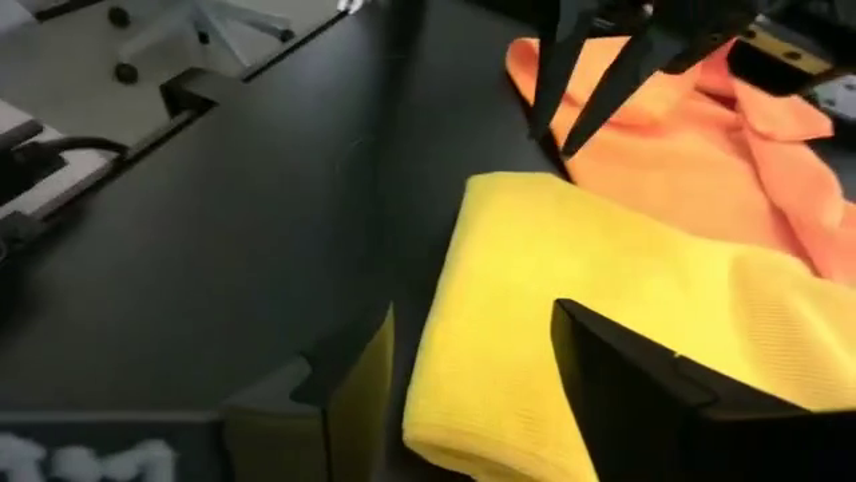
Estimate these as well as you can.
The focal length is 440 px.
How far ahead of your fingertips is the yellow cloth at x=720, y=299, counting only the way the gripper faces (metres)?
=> Approx. 0.084 m.
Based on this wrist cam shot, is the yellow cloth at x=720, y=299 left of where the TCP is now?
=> no
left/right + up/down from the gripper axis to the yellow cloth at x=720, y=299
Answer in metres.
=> Right: 0.125 m, down: 0.040 m.
